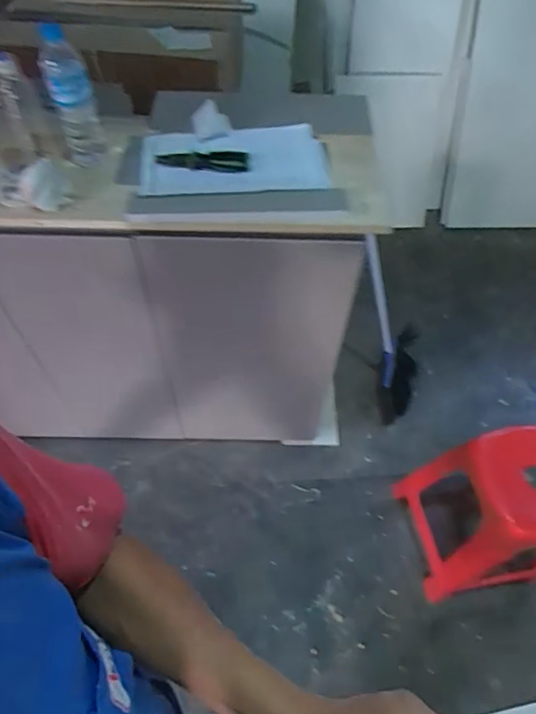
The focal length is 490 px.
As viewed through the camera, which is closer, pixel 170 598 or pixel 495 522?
pixel 170 598

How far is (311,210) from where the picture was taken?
2.674ft

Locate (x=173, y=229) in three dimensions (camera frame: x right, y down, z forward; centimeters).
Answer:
(-15.9, -21.5, 82.2)

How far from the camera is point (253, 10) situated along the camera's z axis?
1.435 metres

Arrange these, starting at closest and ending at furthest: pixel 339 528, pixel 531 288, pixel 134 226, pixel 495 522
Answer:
pixel 134 226 < pixel 495 522 < pixel 339 528 < pixel 531 288

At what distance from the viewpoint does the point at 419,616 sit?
129.5 cm

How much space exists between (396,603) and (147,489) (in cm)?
75.9

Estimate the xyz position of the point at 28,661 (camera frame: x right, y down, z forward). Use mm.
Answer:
(-113, 145, 231)

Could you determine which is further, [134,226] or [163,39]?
[163,39]

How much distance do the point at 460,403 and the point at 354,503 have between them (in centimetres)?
54.8

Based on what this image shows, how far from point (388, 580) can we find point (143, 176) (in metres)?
1.184

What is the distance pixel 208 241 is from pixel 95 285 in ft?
0.798

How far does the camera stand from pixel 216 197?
80.9 centimetres

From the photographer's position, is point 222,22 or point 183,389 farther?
point 222,22

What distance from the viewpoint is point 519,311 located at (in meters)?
1.868

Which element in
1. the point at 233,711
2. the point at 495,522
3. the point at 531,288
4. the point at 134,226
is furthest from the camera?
the point at 531,288

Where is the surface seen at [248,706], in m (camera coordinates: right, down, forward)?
(-0.015, 0.274, 0.383)

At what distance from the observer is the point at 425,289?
1.937m

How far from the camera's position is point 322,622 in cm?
127.9

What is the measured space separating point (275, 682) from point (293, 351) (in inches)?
27.39

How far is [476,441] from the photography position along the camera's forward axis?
45.96 inches

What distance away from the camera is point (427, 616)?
1295 mm

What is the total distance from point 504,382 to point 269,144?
4.115 ft
